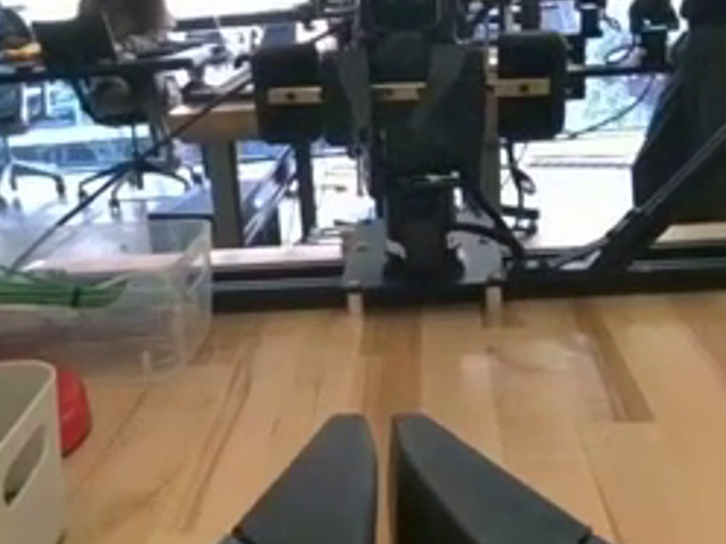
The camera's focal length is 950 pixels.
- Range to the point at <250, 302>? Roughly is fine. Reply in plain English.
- The distance from the camera to the point at <250, 302> is 770 millimeters.
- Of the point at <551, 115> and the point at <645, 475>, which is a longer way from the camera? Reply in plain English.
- Given the point at <551, 115> and the point at <645, 475>, the farther one from the lens is the point at <551, 115>.
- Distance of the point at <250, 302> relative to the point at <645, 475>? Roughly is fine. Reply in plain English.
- A string stretched from the point at <645, 475> to the point at <250, 302> would measure 374 millimeters.
